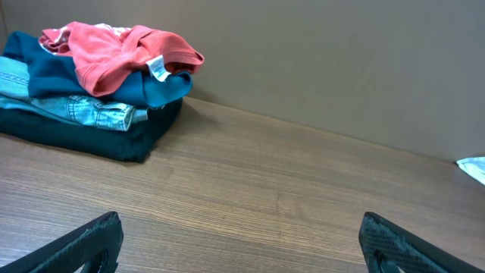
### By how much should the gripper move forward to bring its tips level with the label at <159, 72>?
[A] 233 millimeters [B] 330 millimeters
[B]

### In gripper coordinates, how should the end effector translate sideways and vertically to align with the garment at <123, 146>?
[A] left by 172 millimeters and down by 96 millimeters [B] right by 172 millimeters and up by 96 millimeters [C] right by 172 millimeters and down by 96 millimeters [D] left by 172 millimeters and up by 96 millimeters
[A]

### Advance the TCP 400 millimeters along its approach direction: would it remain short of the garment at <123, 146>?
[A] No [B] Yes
[A]

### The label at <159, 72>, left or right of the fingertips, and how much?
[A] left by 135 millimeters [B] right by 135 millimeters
[A]

